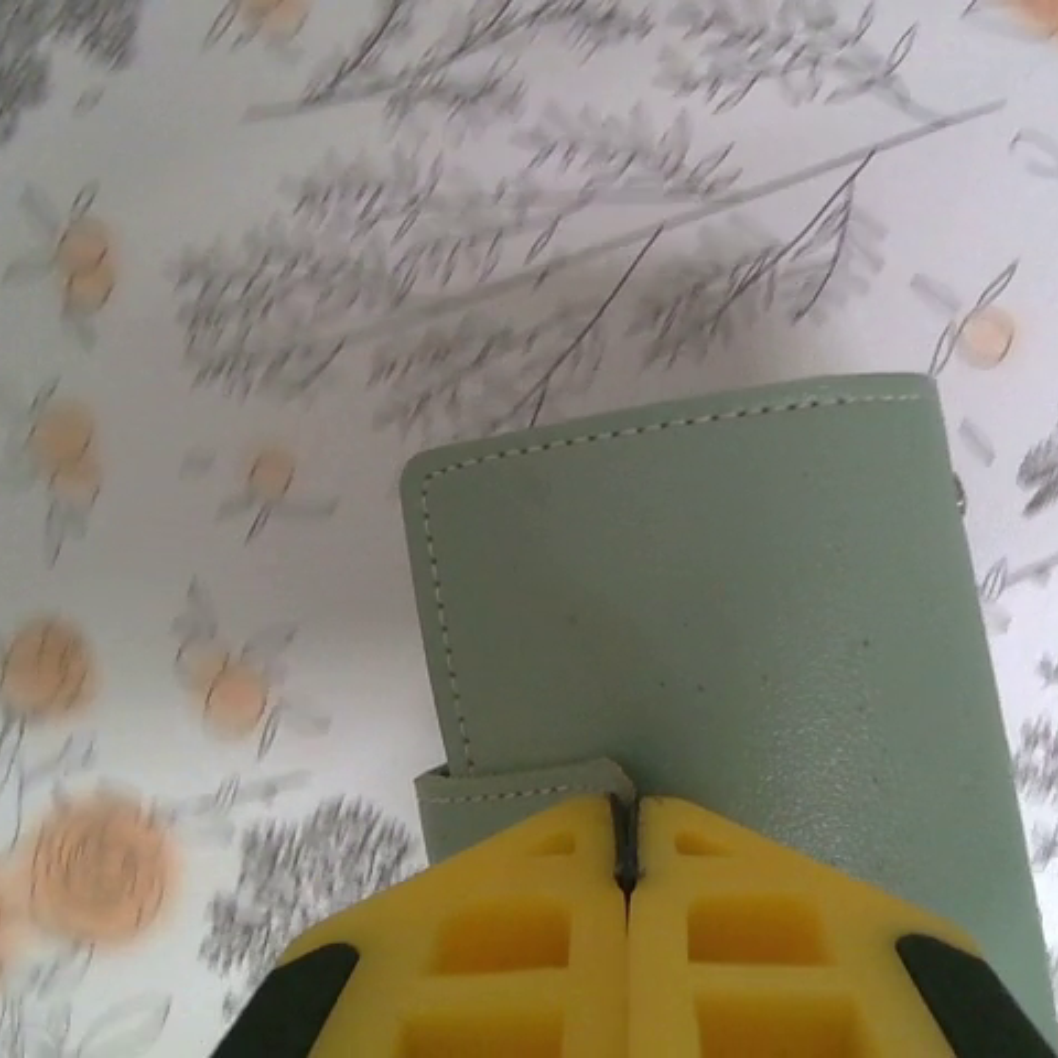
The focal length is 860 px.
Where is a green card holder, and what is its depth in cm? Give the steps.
Location: (706, 600)
Edge pixels: (419, 802), (996, 696)
Size in pixels = sqrt((996 - 419)^2 + (802 - 696)^2) = 587 px
True size ≈ 7.4 cm
Depth = focal length * true size / size in pixels = 860 * 7.4 / 587 = 10.8 cm
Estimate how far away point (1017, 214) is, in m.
0.151
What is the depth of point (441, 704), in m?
0.109
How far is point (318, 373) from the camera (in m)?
0.160
